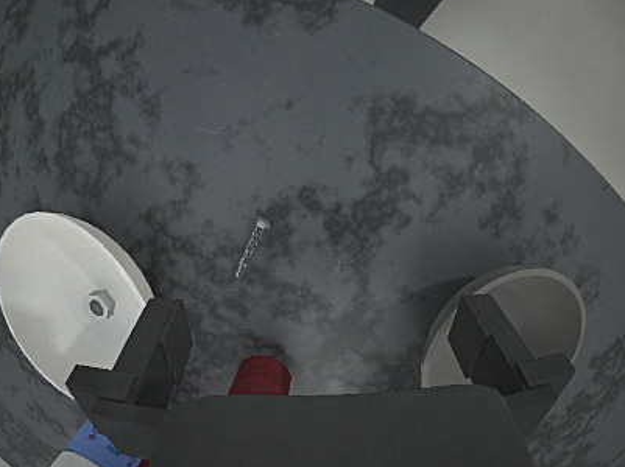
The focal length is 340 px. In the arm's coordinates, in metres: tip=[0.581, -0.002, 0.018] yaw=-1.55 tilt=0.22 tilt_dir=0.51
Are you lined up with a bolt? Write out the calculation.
Bolt: at (251, 245)
Going straight down, the gripper lands at: (327, 270)
Offset right in the picture ≈ -0.036 m
Offset up in the picture ≈ 0.014 m
Picture right, in the arm's axes = (cos(yaw), sin(yaw)) = (cos(-1.55), sin(-1.55)) = (0.021, -1.000)
Picture up, in the arm's axes = (-sin(yaw), cos(yaw)) = (1.000, 0.021)
Move = offset right × picture right + offset up × picture up = -0.036 × (0.021, -1.000) + 0.014 × (1.000, 0.021) = (0.013, 0.036) m
Target = tip + move = (0.581, -0.002) + (0.013, 0.036) = (0.594, 0.034) m
Length of the move = √(0.013² + 0.036²) = 0.038 m
Lined up (within 0.02 m)? 0.038 ≥ 0.02, so no
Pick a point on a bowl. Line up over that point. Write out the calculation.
Bowl: at (529, 310)
Going straight down, the gripper lands at: (327, 270)
Offset right in the picture ≈ 0.113 m
Offset up in the picture ≈ -0.019 m
Picture right, in the arm's axes = (cos(yaw), sin(yaw)) = (cos(-1.55), sin(-1.55)) = (0.021, -1.000)
Picture up, in the arm's axes = (-sin(yaw), cos(yaw)) = (1.000, 0.021)
Move = offset right × picture right + offset up × picture up = 0.113 × (0.021, -1.000) + (-0.019) × (1.000, 0.021) = (-0.017, -0.113) m
Target = tip + move = (0.581, -0.002) + (-0.017, -0.113) = (0.564, -0.115) m
Length of the move = √((-0.017)² + (-0.113)²) = 0.114 m
Lined up before the move (within 0.02 m)? 0.114 ≥ 0.02, so no
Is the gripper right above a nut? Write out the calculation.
Nut: at (97, 307)
Going straight down, the gripper lands at: (327, 270)
Offset right in the picture ≈ -0.136 m
Offset up in the picture ≈ -0.027 m
Picture right, in the arm's axes = (cos(yaw), sin(yaw)) = (cos(-1.55), sin(-1.55)) = (0.021, -1.000)
Picture up, in the arm's axes = (-sin(yaw), cos(yaw)) = (1.000, 0.021)
Move = offset right × picture right + offset up × picture up = -0.136 × (0.021, -1.000) + (-0.027) × (1.000, 0.021) = (-0.030, 0.135) m
Target = tip + move = (0.581, -0.002) + (-0.030, 0.135) = (0.551, 0.133) m
Length of the move = √((-0.030)² + 0.135²) = 0.138 m
Lined up (within 0.02 m)? 0.138 ≥ 0.02, so no
